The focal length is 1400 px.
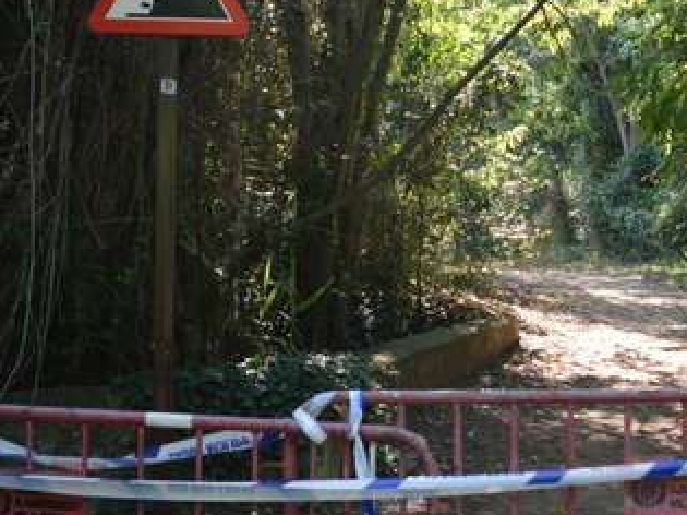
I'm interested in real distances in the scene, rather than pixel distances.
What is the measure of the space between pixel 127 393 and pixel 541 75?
26.4ft

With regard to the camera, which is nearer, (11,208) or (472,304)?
(11,208)

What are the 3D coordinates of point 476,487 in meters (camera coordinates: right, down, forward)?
(0.46, 0.80, 4.81)

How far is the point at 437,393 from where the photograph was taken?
510cm

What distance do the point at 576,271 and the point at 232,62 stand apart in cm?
2337

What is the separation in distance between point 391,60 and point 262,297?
8.28ft

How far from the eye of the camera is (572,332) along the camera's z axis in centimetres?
1696

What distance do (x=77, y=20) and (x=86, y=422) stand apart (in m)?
3.31

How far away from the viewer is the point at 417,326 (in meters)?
13.3

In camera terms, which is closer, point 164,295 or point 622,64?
point 164,295

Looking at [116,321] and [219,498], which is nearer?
[219,498]

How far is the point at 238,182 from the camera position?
354 inches

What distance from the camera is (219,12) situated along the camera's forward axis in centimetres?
631

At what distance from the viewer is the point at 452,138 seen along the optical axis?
1299 cm

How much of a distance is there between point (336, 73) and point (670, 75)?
457 centimetres

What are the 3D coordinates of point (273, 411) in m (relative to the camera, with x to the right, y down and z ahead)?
(-0.41, 0.91, 8.35)

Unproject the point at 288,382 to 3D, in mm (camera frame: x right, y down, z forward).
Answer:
(-324, 752, 8459)

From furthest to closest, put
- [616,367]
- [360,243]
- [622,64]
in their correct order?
[622,64] > [616,367] > [360,243]

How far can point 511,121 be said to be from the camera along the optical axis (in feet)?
52.5

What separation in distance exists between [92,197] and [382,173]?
289 cm

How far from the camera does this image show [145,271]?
332 inches

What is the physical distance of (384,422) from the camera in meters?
8.85

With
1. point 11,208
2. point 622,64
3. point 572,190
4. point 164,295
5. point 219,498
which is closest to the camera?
point 219,498
